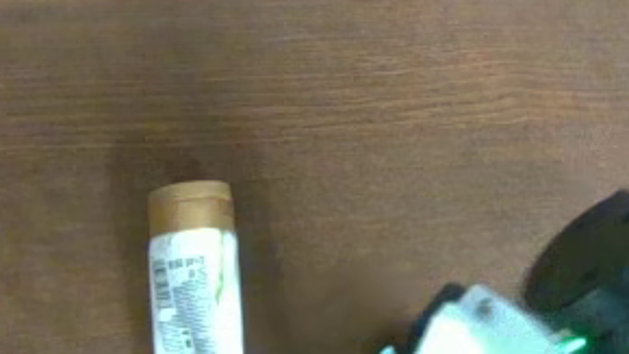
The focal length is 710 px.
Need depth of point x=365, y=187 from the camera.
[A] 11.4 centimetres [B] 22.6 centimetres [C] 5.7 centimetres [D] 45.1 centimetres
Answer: D
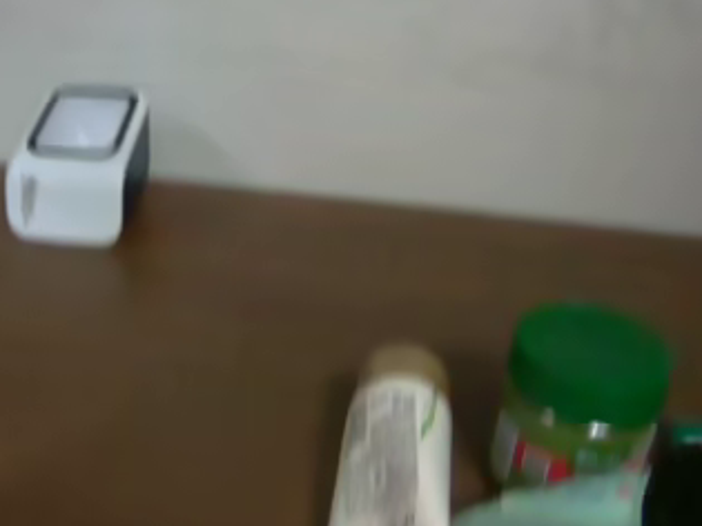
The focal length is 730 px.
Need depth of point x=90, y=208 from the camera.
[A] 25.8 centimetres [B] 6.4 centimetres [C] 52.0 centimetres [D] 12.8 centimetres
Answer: C
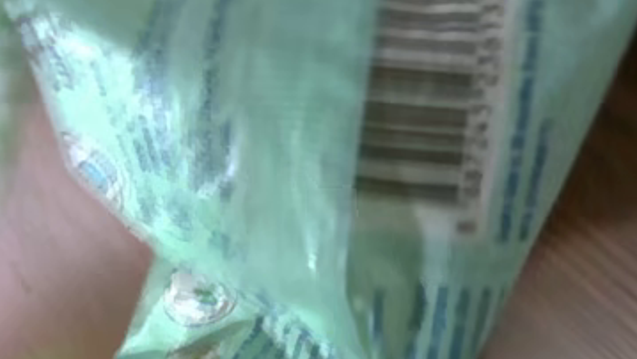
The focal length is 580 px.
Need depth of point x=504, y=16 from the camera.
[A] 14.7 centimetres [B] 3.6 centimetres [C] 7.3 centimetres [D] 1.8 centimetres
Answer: C
